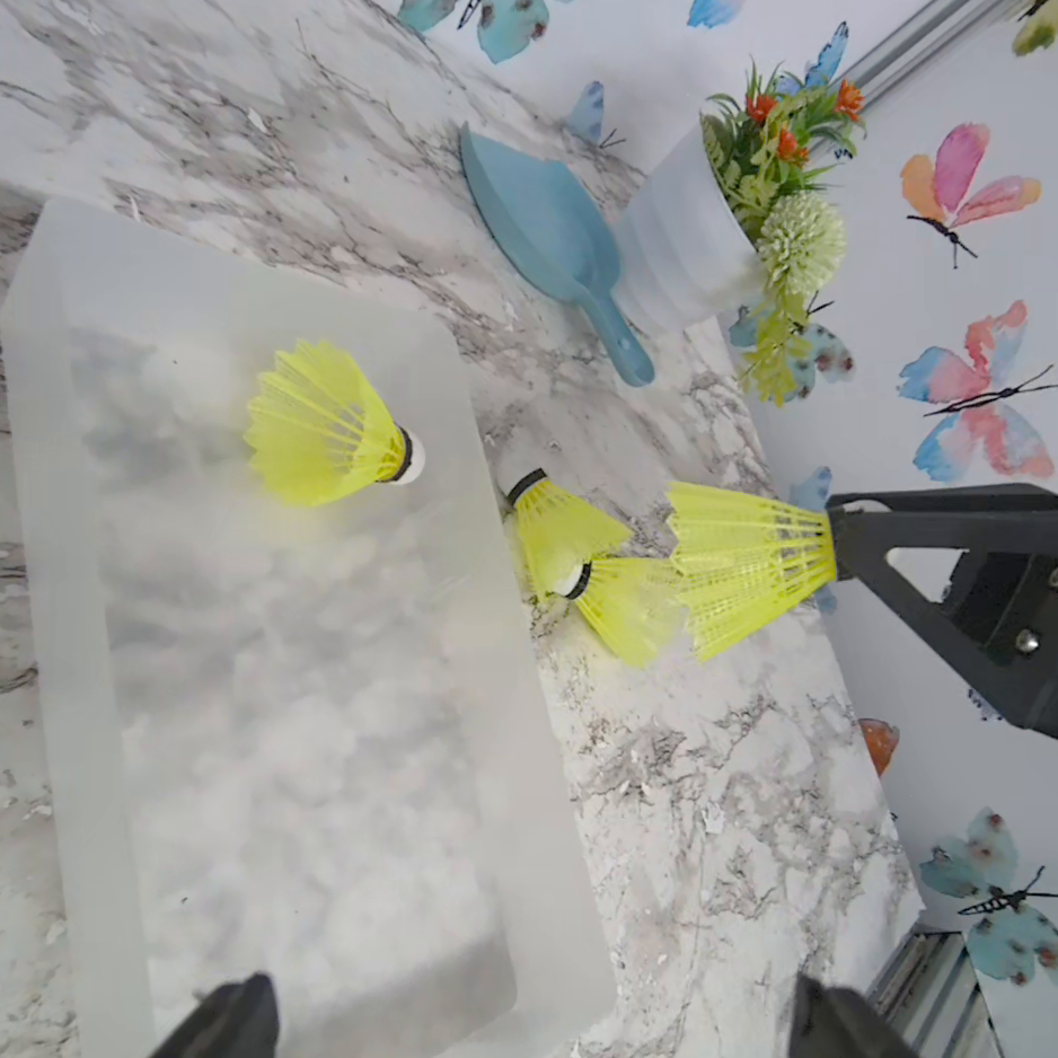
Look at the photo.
With the camera at the origin and axes x right, y down, z forward, what are the coordinates of the blue dustpan in centimeters?

(0.1, -28.3, 56.8)

I need the 3D location of the neon yellow shuttlecock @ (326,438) in the camera's coordinate frame (x right, y down, z forward). What is it in centimeters?

(-8.1, -5.5, 30.7)

